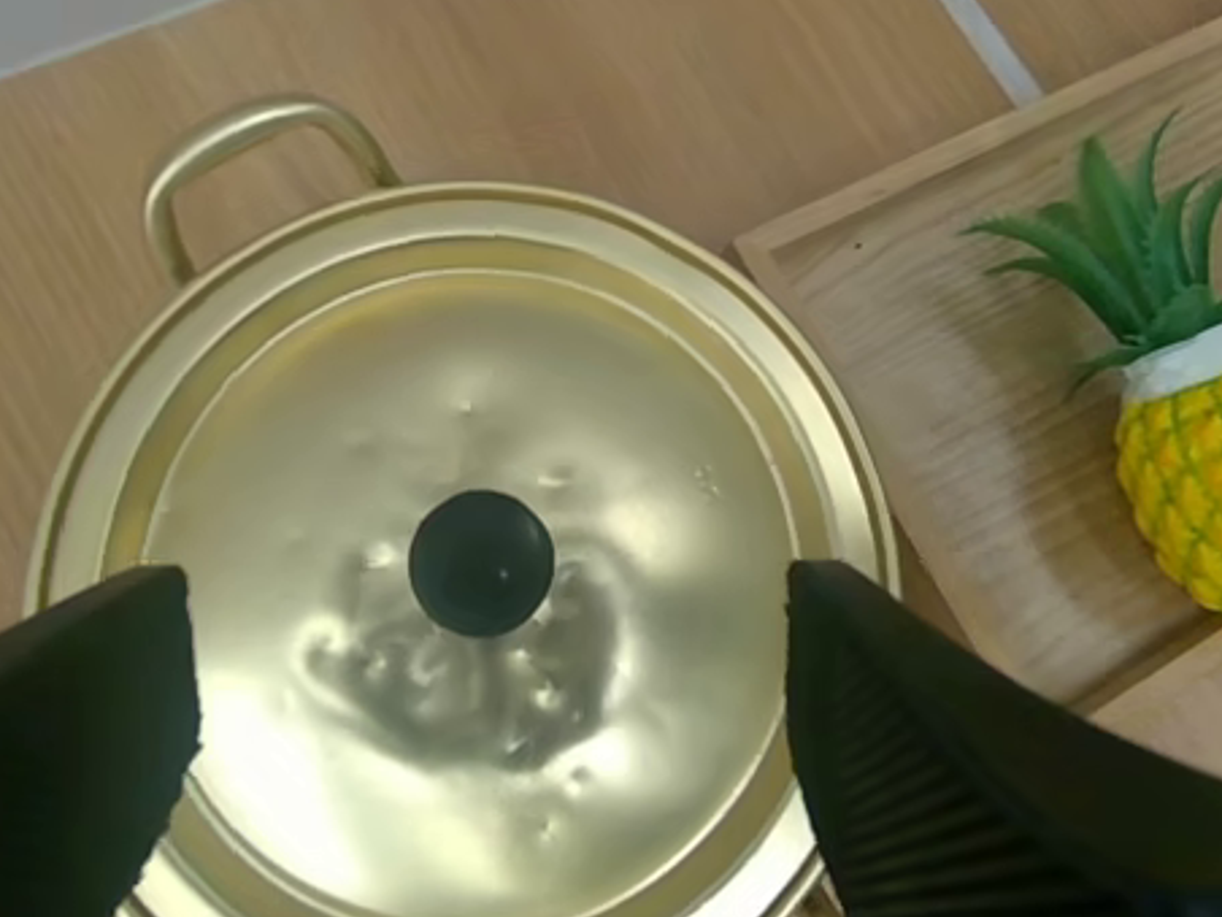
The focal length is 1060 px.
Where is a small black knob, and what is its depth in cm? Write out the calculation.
Location: (482, 561)
Opposite edges: (481, 490), (481, 637)
Size in pixels = 637 - 490 = 147 px
True size ≈ 2.6 cm
Distance from the camera = focal length × true size / size in pixels = 1060 × 2.6 / 147 = 18.7 cm
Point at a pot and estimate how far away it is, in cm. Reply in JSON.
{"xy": [482, 458], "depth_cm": 21.7}
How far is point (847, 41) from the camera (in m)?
0.351
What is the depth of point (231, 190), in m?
0.309
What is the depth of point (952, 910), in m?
0.073
